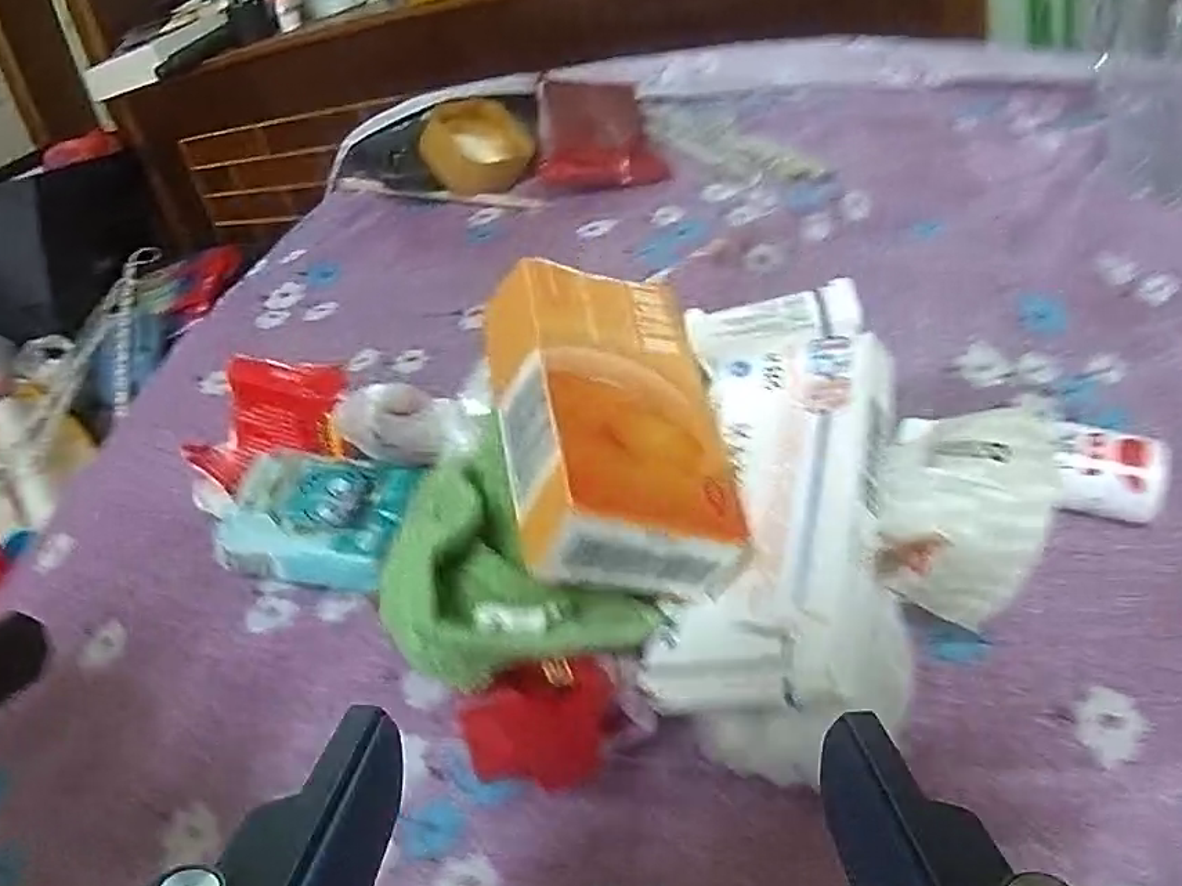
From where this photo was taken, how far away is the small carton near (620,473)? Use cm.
18.9 cm
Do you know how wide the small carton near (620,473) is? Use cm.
5.4 cm
